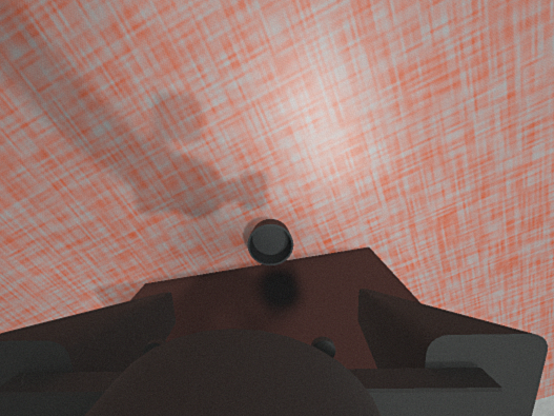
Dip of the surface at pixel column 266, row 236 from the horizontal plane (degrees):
0°
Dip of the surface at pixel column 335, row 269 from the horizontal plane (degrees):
90°
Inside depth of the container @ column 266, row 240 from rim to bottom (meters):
0.019m
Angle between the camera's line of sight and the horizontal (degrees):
73°
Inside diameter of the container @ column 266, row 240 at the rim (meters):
0.049m
